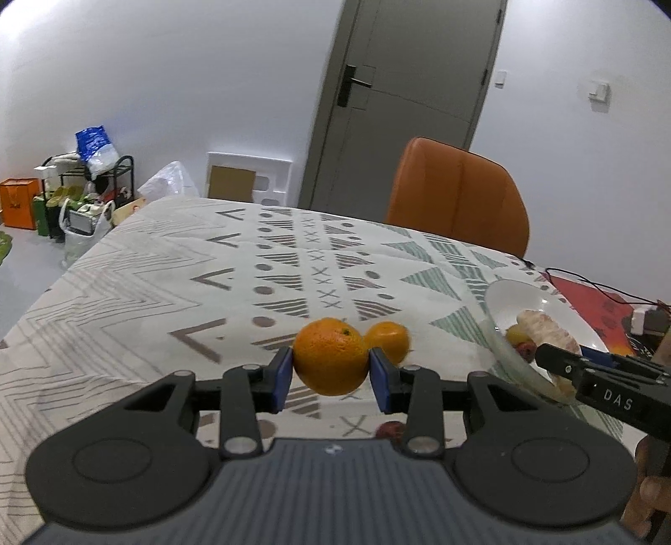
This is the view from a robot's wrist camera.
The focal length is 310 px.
How distant is the small red fruit at (390, 430) from the patterned tablecloth at (147, 294)?
=> 232 millimetres.
How distant is the rack at (84, 189) from the point at (119, 66)?
=> 729 millimetres.
How distant is the point at (118, 86) from the point at (342, 369)?
=> 1923 millimetres.
How distant is the point at (479, 112) from the point at (284, 254)?
=> 1697 millimetres.
How distant is the point at (374, 180) from the point at (560, 133)?
=> 1022 millimetres.
Along the viewing direction, how far away is the rack at (84, 189)?
=> 1305 millimetres.
What is the depth separation between the small red fruit at (390, 430) and the patterned tablecloth at (147, 294), the farther of the two?
=> 70 millimetres.
Depth to the point at (342, 369), please.
=> 133 millimetres.
